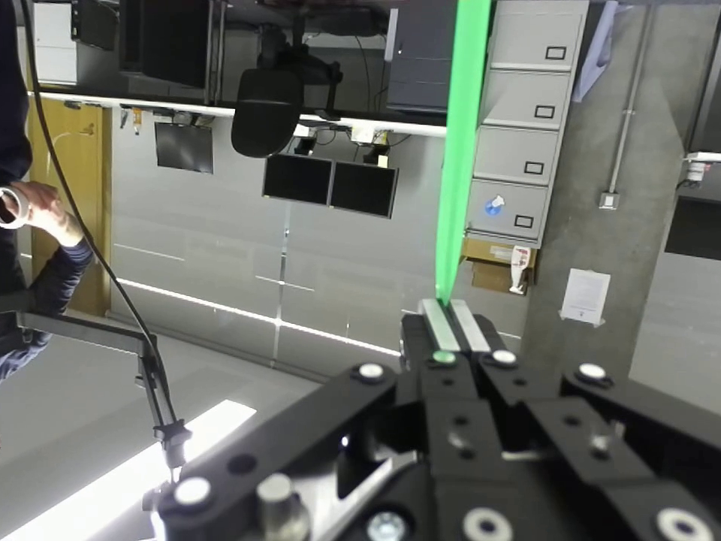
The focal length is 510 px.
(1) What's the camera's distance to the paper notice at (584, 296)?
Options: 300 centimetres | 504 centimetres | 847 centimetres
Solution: 300 centimetres
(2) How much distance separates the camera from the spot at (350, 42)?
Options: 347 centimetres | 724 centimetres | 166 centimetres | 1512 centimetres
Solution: 347 centimetres
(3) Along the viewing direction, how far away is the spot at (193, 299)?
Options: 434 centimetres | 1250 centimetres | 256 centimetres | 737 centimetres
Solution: 434 centimetres
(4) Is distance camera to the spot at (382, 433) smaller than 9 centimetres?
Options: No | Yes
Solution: No
